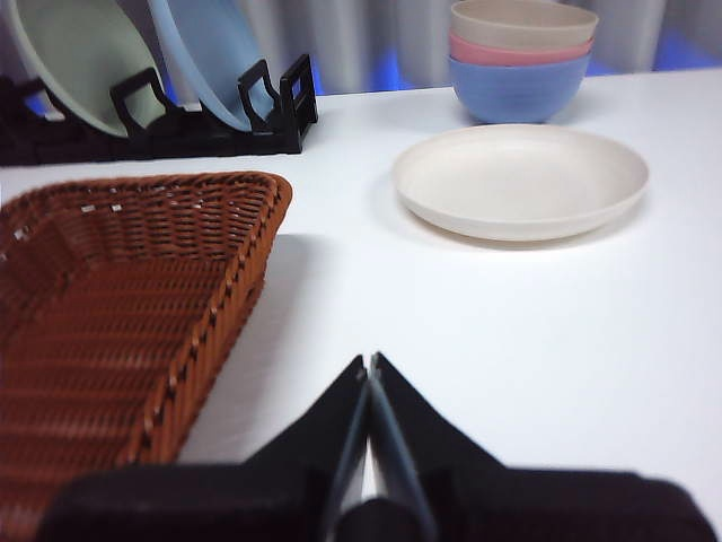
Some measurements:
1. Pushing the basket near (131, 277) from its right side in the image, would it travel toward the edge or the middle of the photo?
The edge
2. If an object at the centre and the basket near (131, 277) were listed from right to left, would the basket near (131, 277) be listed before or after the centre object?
After
